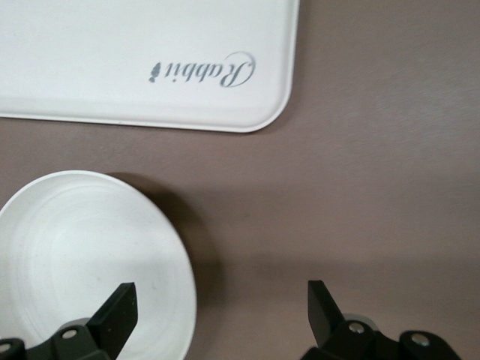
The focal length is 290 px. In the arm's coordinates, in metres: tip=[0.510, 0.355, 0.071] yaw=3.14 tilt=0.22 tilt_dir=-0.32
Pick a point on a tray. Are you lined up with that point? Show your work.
Tray: pixel (112, 60)
Going straight down, the gripper lands at: (246, 250)
Offset right in the image ≈ -0.110 m
Offset up in the image ≈ 0.158 m
Image right, in the arm's axes = (cos(yaw), sin(yaw)) = (cos(3.14), sin(3.14)) = (-1.000, 0.002)
Image up, in the arm's axes = (-sin(yaw), cos(yaw)) = (-0.002, -1.000)
Move = offset right · image right + offset up · image up = -0.110 · (-1.000, 0.002) + 0.158 · (-0.002, -1.000) = (0.110, -0.158) m
Target = tip + move = (0.510, 0.355) + (0.110, -0.158) = (0.620, 0.197) m
Length of the move = √(0.110² + (-0.158)²) = 0.193 m
Lined up (within 0.02 m)? 0.193 ≥ 0.02, so no
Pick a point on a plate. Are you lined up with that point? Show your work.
Plate: pixel (76, 240)
Going straight down, the gripper lands at: (246, 250)
Offset right in the image ≈ -0.152 m
Offset up in the image ≈ 0.004 m
Image right, in the arm's axes = (cos(yaw), sin(yaw)) = (cos(3.14), sin(3.14)) = (-1.000, 0.002)
Image up, in the arm's axes = (-sin(yaw), cos(yaw)) = (-0.002, -1.000)
Move = offset right · image right + offset up · image up = -0.152 · (-1.000, 0.002) + 0.004 · (-0.002, -1.000) = (0.152, -0.004) m
Target = tip + move = (0.510, 0.355) + (0.152, -0.004) = (0.662, 0.351) m
Length of the move = √(0.152² + (-0.004)²) = 0.152 m
Lined up (within 0.02 m)? 0.152 ≥ 0.02, so no
